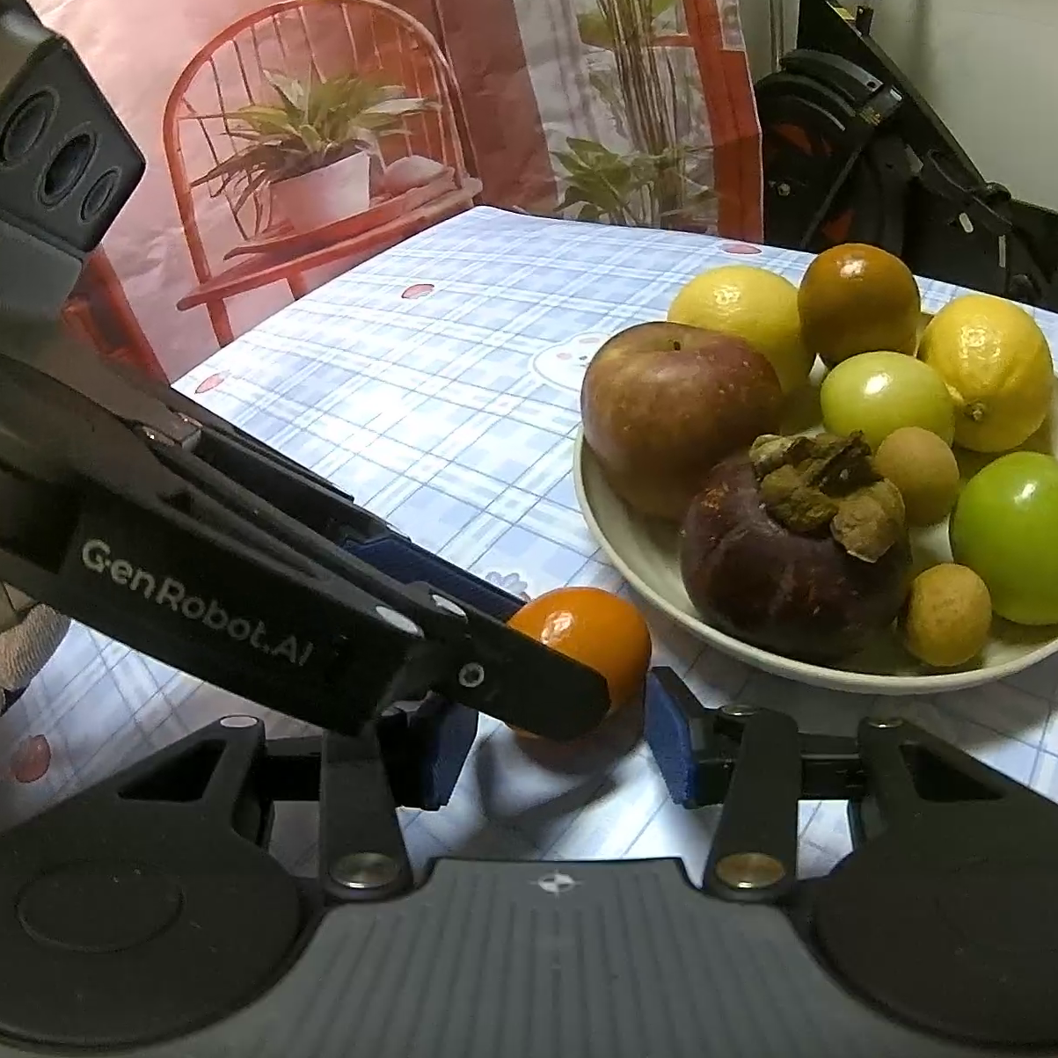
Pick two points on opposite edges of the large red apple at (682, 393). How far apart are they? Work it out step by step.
True span ≈ 5.5 cm
Edge pixels: (602, 468), (741, 339)
Span in the image = sqrt((741 - 602)^2 + (468 - 339)^2) = 190 px
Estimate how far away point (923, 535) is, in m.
0.179
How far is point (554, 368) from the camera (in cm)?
30.7
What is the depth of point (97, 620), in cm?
6.5
